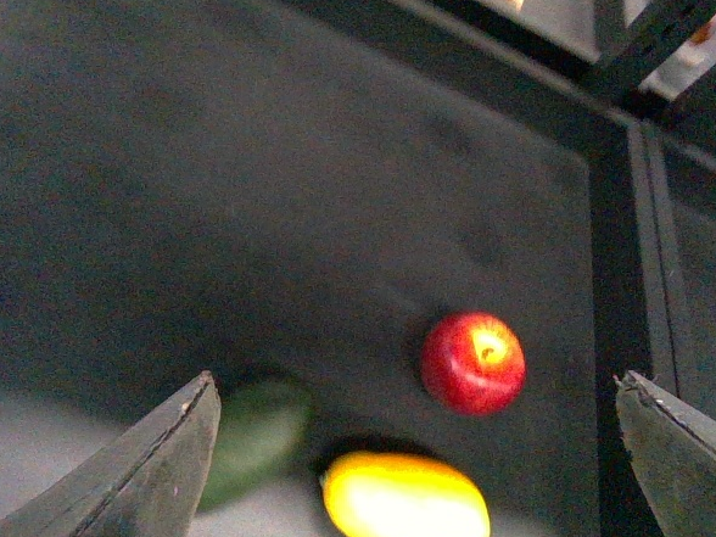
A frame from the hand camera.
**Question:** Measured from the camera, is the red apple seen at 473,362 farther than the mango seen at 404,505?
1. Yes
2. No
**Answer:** 1

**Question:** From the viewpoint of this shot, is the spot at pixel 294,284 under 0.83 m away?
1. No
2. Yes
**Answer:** 2

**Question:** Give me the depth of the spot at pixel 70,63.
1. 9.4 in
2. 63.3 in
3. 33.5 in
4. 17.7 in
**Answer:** 4

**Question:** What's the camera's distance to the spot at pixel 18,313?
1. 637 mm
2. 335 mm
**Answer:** 2

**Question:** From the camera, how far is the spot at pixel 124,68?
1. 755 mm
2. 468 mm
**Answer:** 2

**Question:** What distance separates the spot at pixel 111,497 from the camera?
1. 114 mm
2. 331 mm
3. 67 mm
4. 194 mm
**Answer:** 3

